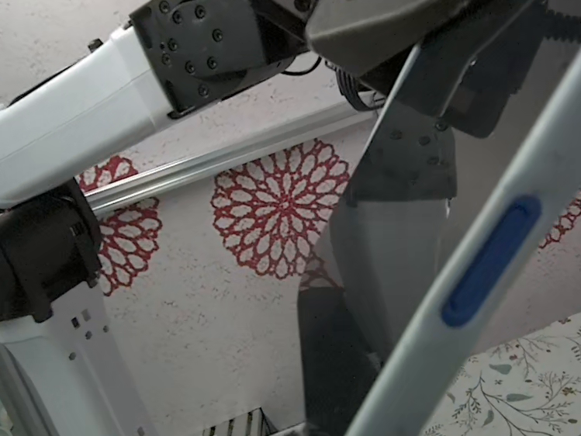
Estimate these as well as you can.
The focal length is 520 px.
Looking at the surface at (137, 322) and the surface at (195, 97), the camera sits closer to the surface at (195, 97).
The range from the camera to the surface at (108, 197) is 73.3 centimetres.
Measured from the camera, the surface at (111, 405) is 44.8 centimetres away.
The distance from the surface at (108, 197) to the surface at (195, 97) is 49.1 centimetres.
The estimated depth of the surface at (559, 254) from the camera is 77.2 centimetres.
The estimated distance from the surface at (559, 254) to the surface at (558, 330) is 12.1 centimetres.
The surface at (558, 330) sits 70.8 centimetres from the camera.
